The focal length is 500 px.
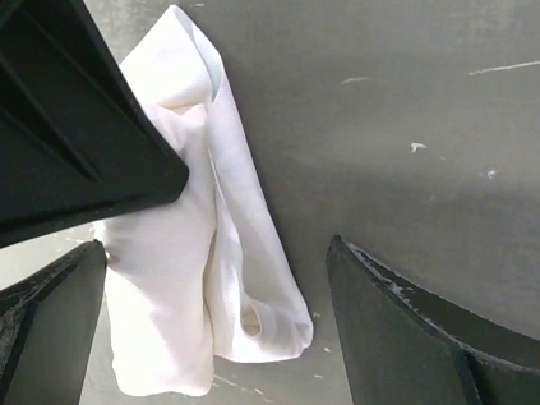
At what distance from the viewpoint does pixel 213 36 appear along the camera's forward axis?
0.150 metres

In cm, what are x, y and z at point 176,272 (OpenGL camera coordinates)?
(-2.9, -2.2, -15.7)

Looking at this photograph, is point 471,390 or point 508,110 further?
point 508,110

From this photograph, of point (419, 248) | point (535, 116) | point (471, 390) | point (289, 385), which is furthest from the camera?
point (289, 385)

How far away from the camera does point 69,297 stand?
0.112 metres

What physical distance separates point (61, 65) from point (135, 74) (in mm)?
44

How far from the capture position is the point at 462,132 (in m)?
0.128

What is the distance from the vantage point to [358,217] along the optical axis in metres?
0.148

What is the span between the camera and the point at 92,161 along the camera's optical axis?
0.125 metres

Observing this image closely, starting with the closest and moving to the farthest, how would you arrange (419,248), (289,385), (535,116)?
1. (535,116)
2. (419,248)
3. (289,385)

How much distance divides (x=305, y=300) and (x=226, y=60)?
80 mm

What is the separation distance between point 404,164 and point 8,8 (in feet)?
0.331

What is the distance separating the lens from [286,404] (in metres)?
0.183

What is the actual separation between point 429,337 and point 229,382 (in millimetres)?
126

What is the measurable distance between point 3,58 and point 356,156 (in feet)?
0.302

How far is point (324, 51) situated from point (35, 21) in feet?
0.243

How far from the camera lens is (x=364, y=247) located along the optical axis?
150 mm

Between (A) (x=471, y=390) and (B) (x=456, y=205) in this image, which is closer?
(A) (x=471, y=390)

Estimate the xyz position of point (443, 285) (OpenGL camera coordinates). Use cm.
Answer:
(4.7, -2.3, -14.2)

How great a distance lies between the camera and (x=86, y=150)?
0.403ft

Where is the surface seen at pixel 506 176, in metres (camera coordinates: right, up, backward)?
(0.057, 0.006, -0.126)

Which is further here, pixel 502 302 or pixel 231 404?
pixel 231 404

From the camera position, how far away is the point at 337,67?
0.136m
